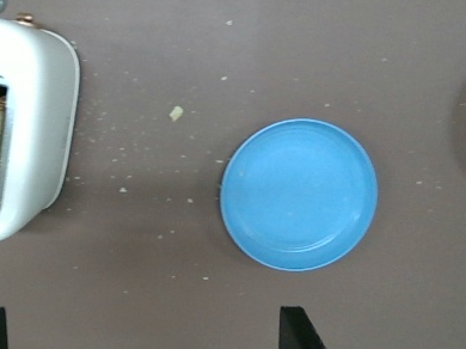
Q: teleop here, will the blue plate at (x=298, y=190) fit between the pads at 100 mm open?
1: No 2: Yes
A: 1
Q: What's the camera's distance to the blue plate at (x=298, y=190)?
1: 2065 mm 2: 1372 mm 3: 911 mm 4: 605 mm
A: 4
